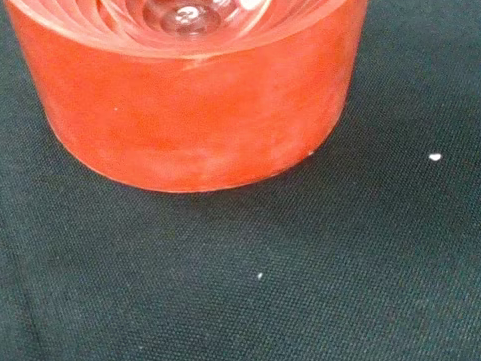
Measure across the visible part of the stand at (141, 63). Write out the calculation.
Actual size ≈ 8.1 cm
Edge pixels: (27, 63), (352, 63)
Size in pixels = 352 - 27 = 325 px
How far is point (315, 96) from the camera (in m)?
0.15
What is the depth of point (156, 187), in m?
0.16
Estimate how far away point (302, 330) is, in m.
0.14
